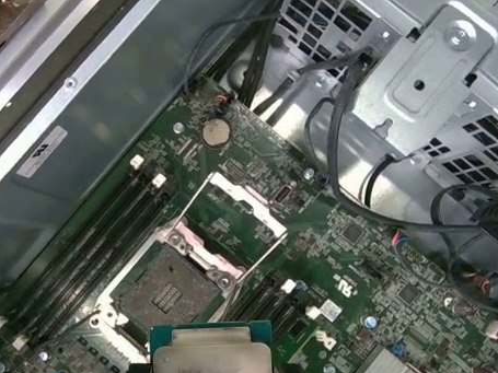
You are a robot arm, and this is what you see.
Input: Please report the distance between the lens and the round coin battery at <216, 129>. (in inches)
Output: Roughly 12.4 in from the viewpoint.
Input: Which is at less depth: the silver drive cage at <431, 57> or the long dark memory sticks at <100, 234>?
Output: The silver drive cage is nearer the lens.
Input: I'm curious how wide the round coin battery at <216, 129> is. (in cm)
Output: About 2.1 cm across.
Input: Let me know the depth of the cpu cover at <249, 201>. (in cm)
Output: I'd estimate 28.6 cm.
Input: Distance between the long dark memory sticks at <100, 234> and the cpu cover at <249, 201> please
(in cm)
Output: Just about 11.0 cm.
